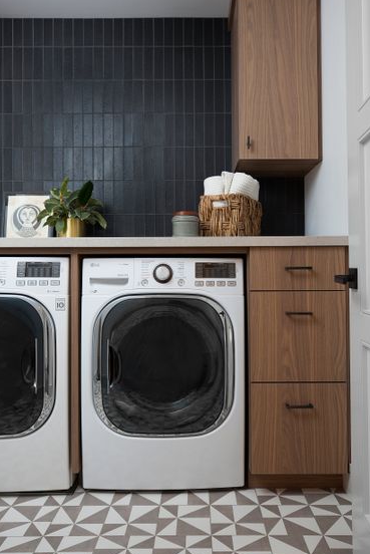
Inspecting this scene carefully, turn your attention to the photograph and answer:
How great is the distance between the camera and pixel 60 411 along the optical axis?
1762 millimetres

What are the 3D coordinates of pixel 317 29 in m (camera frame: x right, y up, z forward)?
(0.60, 1.12, 2.10)

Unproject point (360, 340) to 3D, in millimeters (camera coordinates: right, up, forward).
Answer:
(462, -168, 1231)

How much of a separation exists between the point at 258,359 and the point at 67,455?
0.80m

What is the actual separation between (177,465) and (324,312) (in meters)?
0.79

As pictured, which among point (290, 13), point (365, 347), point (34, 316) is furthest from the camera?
point (290, 13)

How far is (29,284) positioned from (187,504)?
3.25 ft

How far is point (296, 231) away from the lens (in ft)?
8.09

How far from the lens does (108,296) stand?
5.77 feet

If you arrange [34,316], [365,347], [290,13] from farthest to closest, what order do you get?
[290,13] > [34,316] > [365,347]

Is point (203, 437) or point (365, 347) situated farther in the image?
point (203, 437)

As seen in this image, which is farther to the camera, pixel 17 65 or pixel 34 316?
pixel 17 65

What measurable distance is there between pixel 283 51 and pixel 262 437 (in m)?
1.67

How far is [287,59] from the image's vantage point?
6.90 ft

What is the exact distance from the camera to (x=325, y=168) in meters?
2.07

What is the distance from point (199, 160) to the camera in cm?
246

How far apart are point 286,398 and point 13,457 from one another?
41.1 inches

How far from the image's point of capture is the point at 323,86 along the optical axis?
2.08 metres

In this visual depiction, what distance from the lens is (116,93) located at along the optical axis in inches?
96.3

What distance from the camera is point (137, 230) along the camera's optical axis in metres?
2.47

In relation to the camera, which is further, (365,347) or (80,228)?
(80,228)

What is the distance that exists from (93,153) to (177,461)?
1.58 metres

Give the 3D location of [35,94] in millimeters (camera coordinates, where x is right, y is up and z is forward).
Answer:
(-787, 959, 2453)
